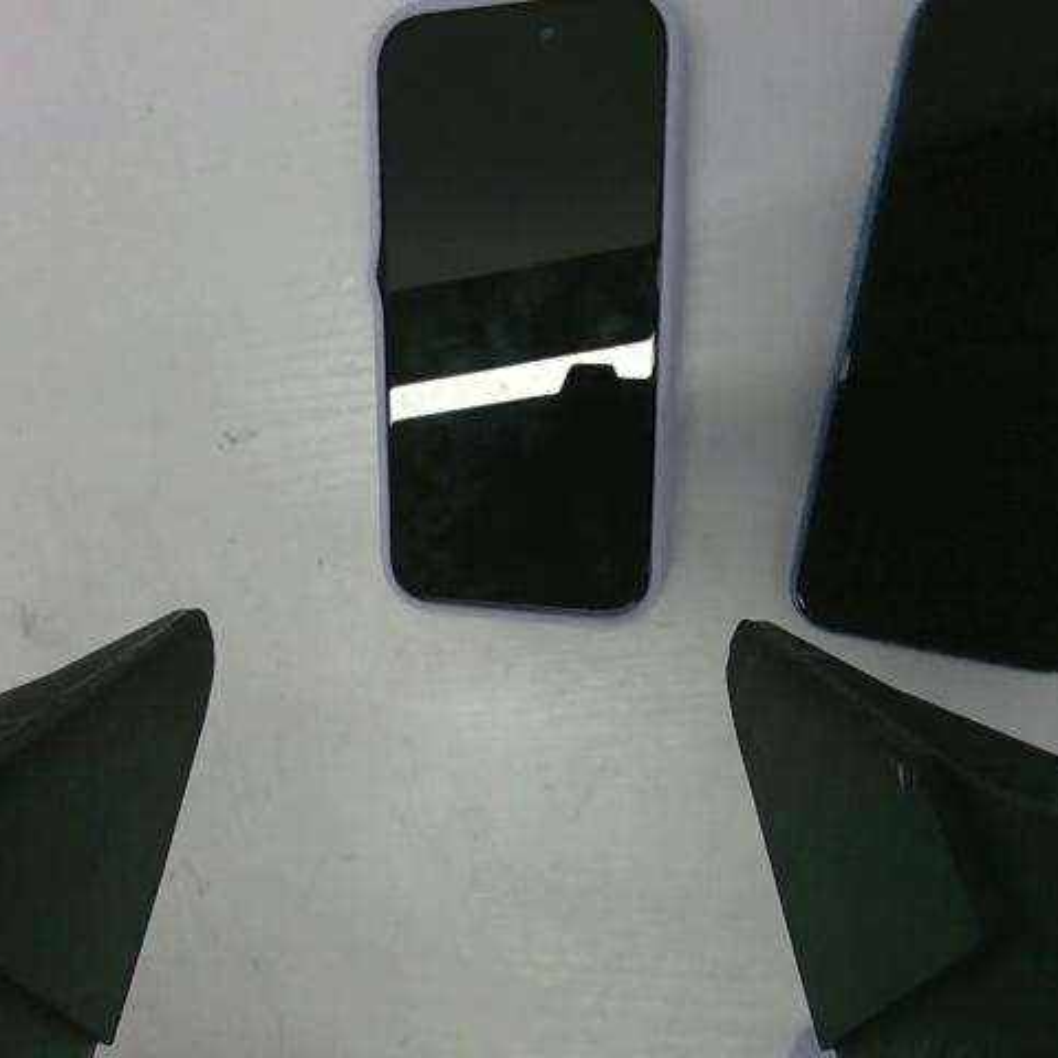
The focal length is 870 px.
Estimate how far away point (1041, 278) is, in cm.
18.7
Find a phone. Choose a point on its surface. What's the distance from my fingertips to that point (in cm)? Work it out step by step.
Where the fingertips would meet: at (469, 635), depth ≈ 14.9 cm
Phone: at (523, 115), depth ≈ 20.4 cm
Forward = object depth - fingertip depth = 20.4 - 14.9 = 5.5 cm
Right of the fingertips ≈ 1.2 cm
Down from the fingertips ≈ -11.6 cm
Distance = sqrt(forward^2 + right^2 + down^2) = sqrt(5.5^2 + 1.2^2 + (-11.6)^2) = 12.9 cm
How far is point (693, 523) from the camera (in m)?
0.223
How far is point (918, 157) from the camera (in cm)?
18.9
